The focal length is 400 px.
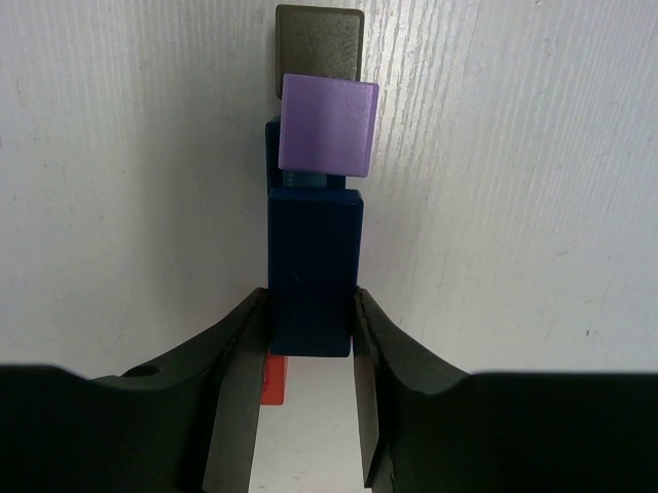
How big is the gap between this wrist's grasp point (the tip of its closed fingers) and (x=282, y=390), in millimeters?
63

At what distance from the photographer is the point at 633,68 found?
6.50 inches

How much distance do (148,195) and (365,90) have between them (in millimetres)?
110

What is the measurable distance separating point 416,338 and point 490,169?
0.093 m

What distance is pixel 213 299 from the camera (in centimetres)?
20.1

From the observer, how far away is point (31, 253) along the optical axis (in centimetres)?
18.8

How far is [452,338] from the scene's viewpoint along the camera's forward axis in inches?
8.40

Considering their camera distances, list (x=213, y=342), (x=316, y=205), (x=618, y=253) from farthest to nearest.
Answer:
1. (x=618, y=253)
2. (x=316, y=205)
3. (x=213, y=342)

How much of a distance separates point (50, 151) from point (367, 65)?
139 millimetres

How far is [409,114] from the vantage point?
0.170m

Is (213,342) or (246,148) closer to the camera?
(213,342)

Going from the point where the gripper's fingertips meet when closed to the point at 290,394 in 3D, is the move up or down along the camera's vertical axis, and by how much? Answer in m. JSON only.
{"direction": "down", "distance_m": 0.063}

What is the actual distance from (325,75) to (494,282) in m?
0.131

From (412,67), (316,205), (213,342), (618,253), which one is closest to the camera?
(213,342)

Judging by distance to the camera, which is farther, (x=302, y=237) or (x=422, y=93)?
(x=422, y=93)

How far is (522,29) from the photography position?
0.158 meters

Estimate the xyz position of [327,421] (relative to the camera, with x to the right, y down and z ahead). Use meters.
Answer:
(-0.001, 0.098, 0.233)

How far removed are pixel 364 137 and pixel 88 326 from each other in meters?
0.171

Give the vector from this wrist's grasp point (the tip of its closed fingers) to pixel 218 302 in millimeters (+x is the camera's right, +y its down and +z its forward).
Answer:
(-49, 8, 52)

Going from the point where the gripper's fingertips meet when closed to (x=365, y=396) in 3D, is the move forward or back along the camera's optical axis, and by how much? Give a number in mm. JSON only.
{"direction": "back", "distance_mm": 47}

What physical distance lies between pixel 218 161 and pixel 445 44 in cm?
10.6

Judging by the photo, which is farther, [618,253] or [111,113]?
[618,253]

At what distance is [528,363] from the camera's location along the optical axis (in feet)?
0.725

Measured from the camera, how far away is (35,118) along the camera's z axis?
16.6cm

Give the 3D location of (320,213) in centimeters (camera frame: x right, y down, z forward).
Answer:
(-0.3, -1.2, 12.6)

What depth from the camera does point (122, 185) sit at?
0.177 meters

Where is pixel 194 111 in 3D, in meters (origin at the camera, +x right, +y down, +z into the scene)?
(-0.056, -0.059, 0.167)
